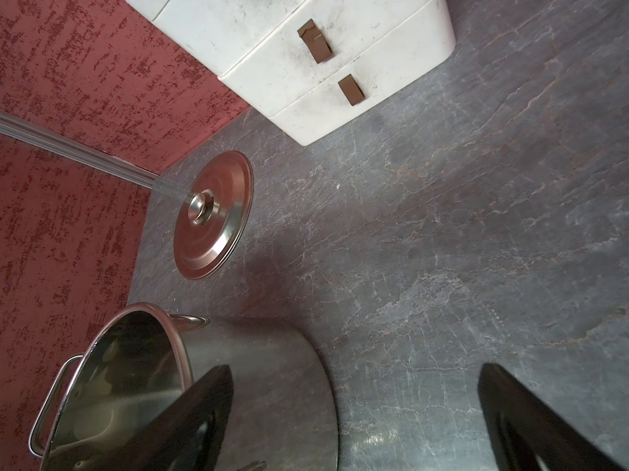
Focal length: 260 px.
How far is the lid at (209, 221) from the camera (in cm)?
50.4
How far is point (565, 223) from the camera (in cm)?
23.1
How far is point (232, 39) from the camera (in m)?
0.291
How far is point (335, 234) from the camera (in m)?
0.364
